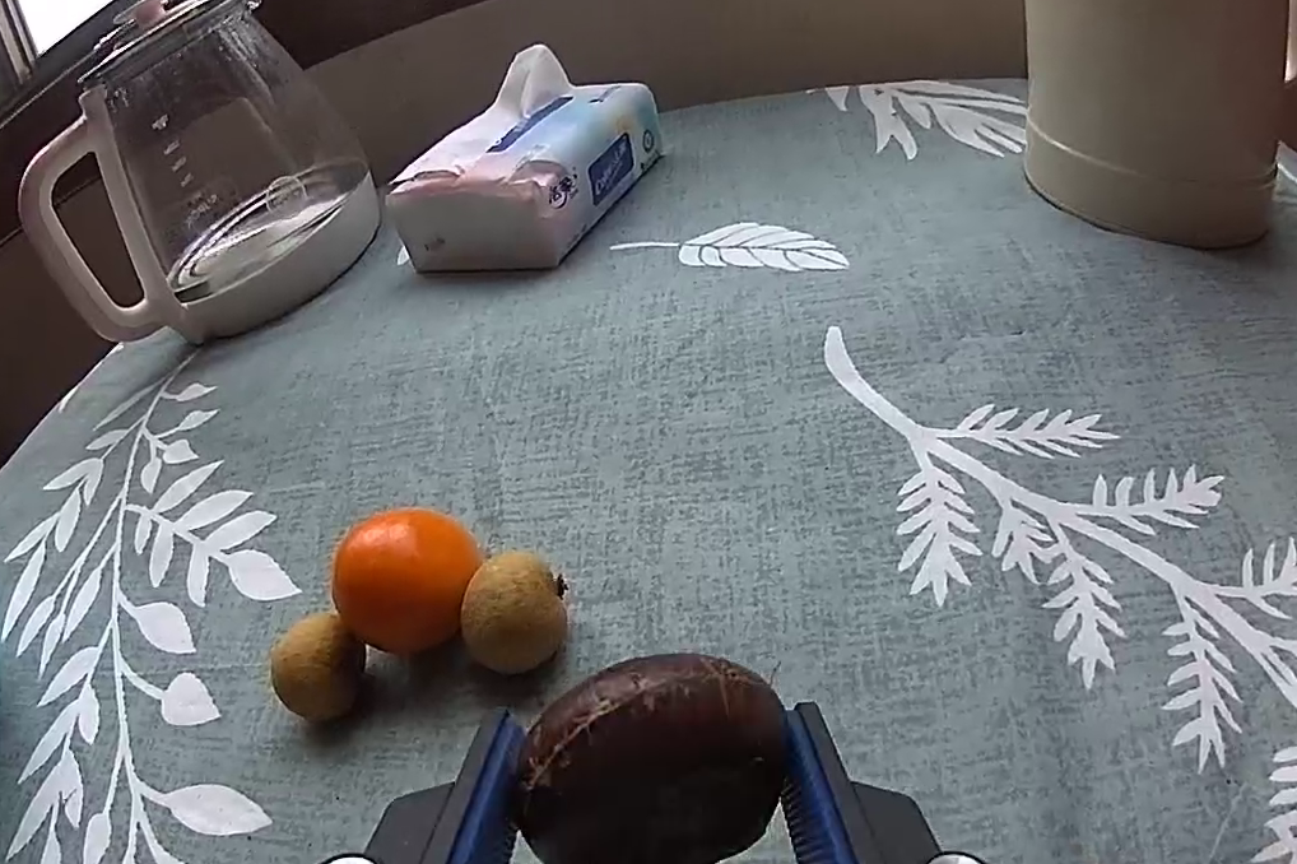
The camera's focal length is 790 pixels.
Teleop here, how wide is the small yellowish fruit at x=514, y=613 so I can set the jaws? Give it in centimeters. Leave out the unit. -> 2.5
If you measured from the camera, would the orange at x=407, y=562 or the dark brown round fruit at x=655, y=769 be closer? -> dark brown round fruit
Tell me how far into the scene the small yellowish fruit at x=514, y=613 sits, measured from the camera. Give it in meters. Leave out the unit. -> 0.180
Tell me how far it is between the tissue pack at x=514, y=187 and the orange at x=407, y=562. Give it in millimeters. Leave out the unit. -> 201
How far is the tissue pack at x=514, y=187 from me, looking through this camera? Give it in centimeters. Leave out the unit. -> 31.4
